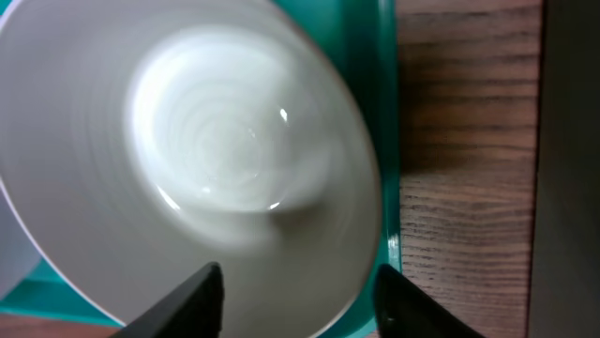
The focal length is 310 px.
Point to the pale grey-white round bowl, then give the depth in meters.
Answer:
[188, 160], 0.129 meters

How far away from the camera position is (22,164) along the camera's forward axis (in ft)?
0.32

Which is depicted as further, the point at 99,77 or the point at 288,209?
the point at 288,209

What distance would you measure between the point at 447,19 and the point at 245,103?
0.07 m

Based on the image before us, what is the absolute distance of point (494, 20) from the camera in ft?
0.30

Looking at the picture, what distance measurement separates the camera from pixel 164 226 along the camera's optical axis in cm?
13.4

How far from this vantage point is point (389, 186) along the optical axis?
0.11 m

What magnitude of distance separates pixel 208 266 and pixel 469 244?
9.9cm

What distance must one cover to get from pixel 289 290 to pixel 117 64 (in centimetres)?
10.0

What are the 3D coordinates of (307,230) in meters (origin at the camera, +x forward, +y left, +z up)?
(0.122, -0.004, -0.025)

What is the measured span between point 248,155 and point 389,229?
0.06 metres

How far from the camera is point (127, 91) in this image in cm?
11.3

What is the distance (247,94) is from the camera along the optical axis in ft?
0.37

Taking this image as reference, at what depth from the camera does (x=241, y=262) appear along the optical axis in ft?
0.43

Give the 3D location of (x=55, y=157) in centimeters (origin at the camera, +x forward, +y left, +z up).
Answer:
(10.5, 8.4, 0.4)

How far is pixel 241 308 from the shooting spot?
11.5 centimetres
